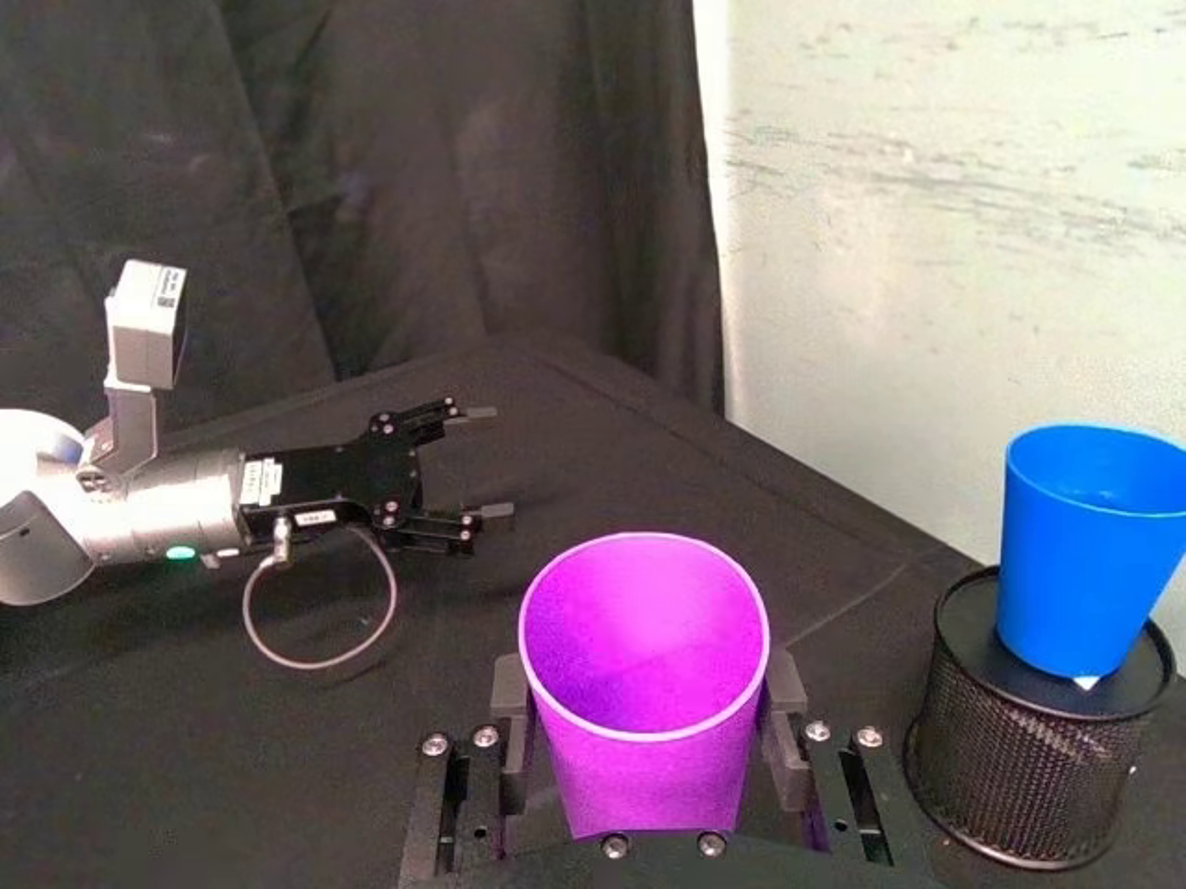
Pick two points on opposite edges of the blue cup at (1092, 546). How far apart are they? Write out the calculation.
Real size ≈ 9.5 cm
Edges: (1083, 680), (1101, 427)
Size in pixels = √((1101 - 1083)² + (680 - 427)²) = 254 px
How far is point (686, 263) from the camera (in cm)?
97.6
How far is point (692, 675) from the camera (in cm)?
17.8
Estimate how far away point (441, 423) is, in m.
0.456
